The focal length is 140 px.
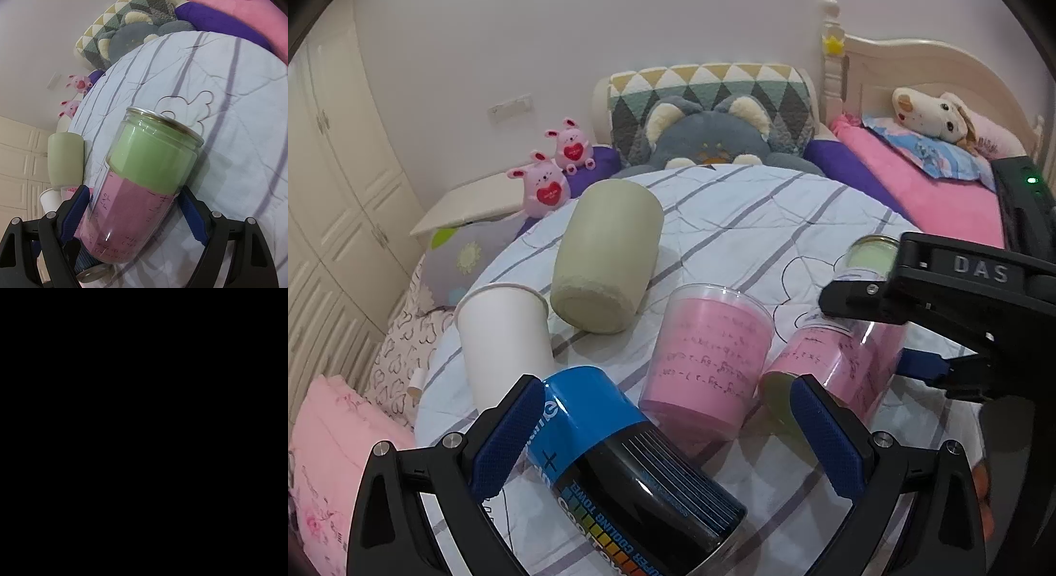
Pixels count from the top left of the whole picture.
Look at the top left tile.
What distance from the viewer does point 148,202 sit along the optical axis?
3.27 inches

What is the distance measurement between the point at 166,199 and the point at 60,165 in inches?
7.76

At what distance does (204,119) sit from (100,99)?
0.22 metres

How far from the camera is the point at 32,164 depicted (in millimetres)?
1337

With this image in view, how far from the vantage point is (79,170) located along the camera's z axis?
224 mm

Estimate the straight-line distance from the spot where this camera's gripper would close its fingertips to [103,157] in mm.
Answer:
100

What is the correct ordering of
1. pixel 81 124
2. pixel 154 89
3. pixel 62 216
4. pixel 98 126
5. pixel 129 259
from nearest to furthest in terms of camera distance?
pixel 62 216
pixel 129 259
pixel 154 89
pixel 98 126
pixel 81 124

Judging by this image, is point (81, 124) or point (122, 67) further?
point (81, 124)

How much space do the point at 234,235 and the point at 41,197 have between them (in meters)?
0.32

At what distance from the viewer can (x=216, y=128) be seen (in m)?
0.11

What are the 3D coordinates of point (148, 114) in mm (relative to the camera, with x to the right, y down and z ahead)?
(3, -19, 85)

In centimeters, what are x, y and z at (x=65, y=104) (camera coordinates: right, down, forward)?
(-38.0, -20.0, 56.8)

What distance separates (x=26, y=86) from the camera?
0.91 meters

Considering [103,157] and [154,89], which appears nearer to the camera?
[154,89]

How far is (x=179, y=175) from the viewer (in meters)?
0.09

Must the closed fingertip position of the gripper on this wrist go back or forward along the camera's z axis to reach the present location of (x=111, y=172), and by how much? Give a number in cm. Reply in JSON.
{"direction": "back", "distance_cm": 3.6}

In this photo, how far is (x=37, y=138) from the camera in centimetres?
149.3

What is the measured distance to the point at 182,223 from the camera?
0.341ft

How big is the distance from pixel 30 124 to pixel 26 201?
106.7cm

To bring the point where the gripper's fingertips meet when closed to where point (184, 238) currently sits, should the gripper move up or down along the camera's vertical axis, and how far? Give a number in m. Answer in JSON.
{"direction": "down", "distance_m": 0.040}

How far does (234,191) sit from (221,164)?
0.080ft

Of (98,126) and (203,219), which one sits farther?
(98,126)

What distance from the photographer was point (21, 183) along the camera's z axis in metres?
1.13

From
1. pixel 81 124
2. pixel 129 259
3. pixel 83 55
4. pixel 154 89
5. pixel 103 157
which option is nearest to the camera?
pixel 129 259

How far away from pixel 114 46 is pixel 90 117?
56.3 cm

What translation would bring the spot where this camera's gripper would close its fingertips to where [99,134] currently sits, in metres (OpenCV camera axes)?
(-0.069, -0.060, 0.105)

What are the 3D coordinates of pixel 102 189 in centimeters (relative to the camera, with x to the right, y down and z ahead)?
(-2.9, 3.3, 9.1)
